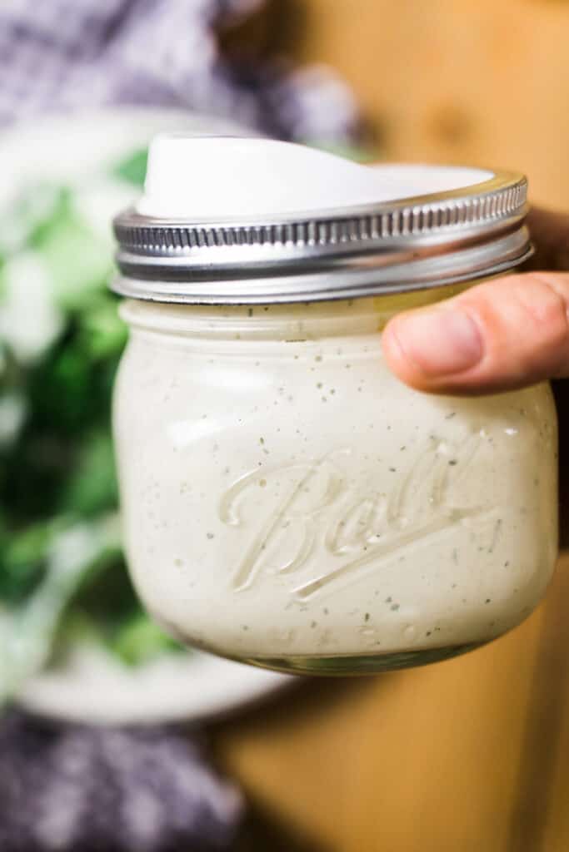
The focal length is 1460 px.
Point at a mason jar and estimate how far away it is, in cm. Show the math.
Position in the image: (323, 433)
Edge pixels: (263, 144), (379, 668)
Span in pixels = √((379 − 263)² + (668 − 144)²) = 537 px
Actual span ≈ 11.4 cm
Distance from the camera = focal length × actual span / span in pixels = 1460 × 11.4 / 537 = 31.0 cm
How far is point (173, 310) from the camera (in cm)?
31.9
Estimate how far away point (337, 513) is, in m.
0.308
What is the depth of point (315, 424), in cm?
30.3
